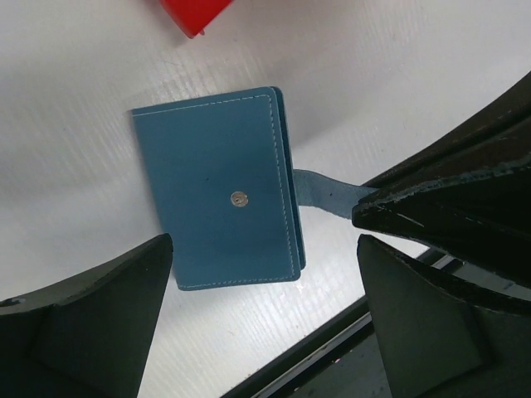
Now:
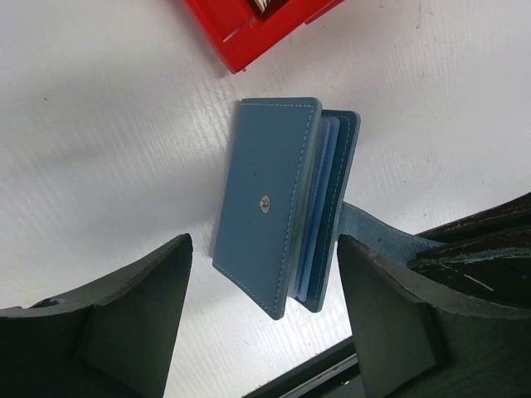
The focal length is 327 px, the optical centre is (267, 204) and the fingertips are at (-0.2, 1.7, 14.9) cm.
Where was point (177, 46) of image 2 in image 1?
[124, 11]
